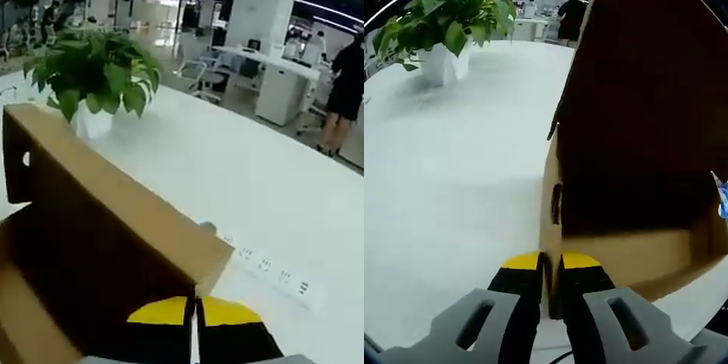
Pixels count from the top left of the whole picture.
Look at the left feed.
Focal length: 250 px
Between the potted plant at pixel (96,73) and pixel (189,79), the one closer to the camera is the potted plant at pixel (96,73).
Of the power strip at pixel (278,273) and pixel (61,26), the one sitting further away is pixel (61,26).
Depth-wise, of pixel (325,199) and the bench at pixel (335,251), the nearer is the bench at pixel (335,251).
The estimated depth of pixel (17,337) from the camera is 242 mm.
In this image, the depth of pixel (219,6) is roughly 4827 mm.
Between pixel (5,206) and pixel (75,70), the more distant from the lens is pixel (75,70).
